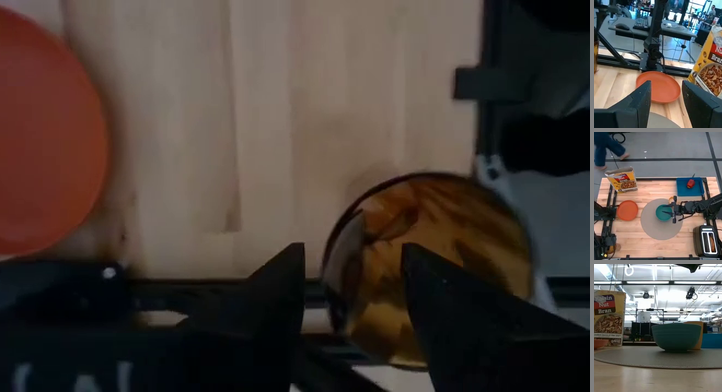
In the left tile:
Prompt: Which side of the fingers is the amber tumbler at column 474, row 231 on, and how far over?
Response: right by 4.0 inches

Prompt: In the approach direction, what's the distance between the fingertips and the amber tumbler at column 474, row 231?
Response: 5.8 inches

